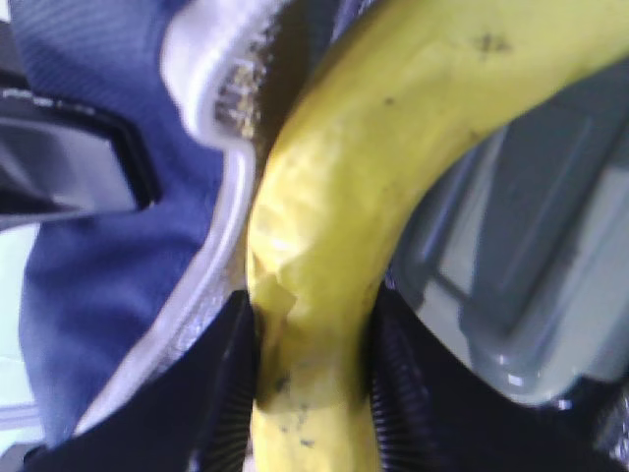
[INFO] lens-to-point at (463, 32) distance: 8.1 centimetres
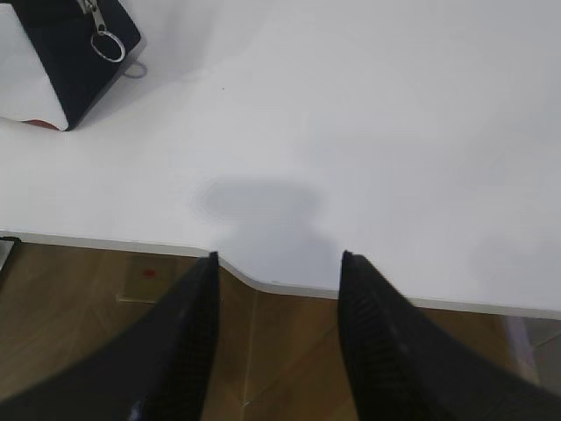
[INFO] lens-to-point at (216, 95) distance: 42.6 centimetres
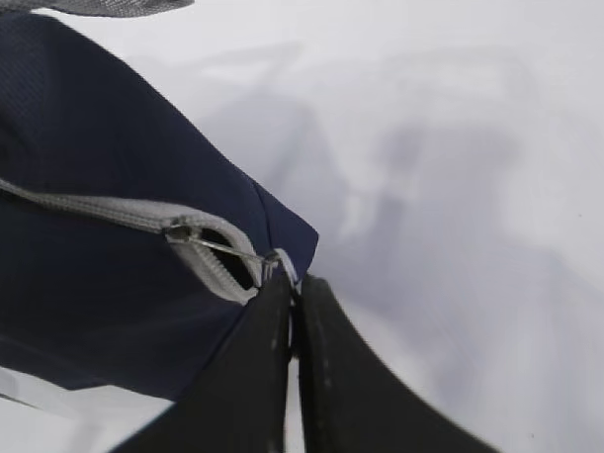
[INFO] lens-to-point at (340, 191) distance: 33.8 centimetres
